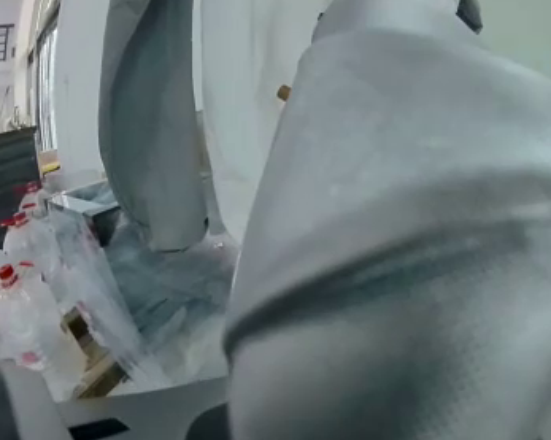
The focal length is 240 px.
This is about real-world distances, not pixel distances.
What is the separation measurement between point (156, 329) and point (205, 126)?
1.682ft

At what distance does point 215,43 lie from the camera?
205 mm

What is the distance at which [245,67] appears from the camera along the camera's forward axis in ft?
0.73

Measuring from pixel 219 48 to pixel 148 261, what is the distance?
455 millimetres

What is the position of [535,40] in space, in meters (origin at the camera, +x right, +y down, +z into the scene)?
(0.690, -0.583, 0.335)

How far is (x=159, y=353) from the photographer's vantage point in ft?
1.82

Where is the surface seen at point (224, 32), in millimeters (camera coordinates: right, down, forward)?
(-59, -170, 204)

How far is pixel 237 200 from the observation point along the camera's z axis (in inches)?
9.85

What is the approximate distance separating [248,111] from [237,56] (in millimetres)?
55

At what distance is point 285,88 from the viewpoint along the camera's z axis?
0.27m

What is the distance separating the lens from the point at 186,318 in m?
0.62

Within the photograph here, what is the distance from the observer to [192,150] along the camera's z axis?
23.9 centimetres

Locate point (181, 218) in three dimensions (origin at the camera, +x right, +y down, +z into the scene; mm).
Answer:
(-97, -2, 260)

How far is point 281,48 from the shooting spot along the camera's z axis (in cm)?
24.8

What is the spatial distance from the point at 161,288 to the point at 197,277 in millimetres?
106

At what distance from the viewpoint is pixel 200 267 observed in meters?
0.65

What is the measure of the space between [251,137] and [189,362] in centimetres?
64.5
